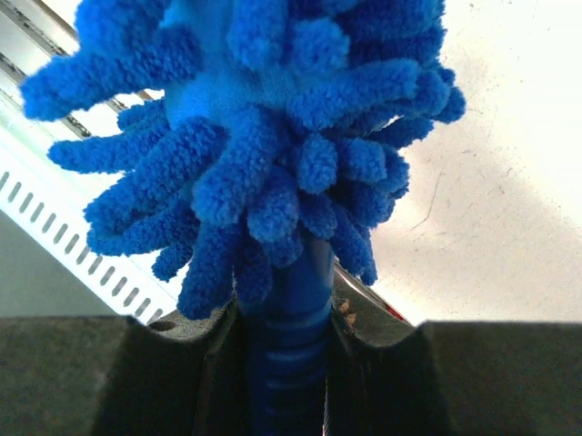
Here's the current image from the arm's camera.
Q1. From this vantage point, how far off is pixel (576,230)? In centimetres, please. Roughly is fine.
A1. Roughly 20 cm

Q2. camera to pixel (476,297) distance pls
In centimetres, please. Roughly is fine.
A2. Roughly 21 cm

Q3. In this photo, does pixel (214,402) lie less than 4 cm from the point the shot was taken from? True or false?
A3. False

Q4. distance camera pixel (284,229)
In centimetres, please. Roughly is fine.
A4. Roughly 7 cm

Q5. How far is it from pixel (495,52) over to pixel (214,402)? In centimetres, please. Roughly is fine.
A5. Roughly 21 cm

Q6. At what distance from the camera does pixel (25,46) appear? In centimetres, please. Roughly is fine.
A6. Roughly 23 cm

